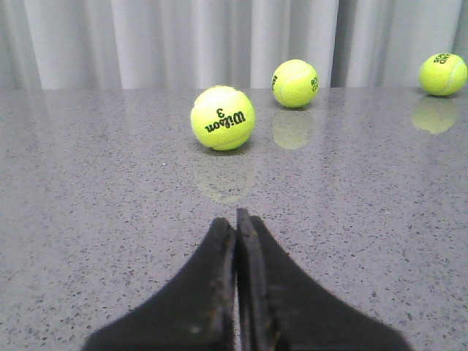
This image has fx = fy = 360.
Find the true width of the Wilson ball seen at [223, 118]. It measures about 3 inches.
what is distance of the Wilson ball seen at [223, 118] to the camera 14 inches, roughly.
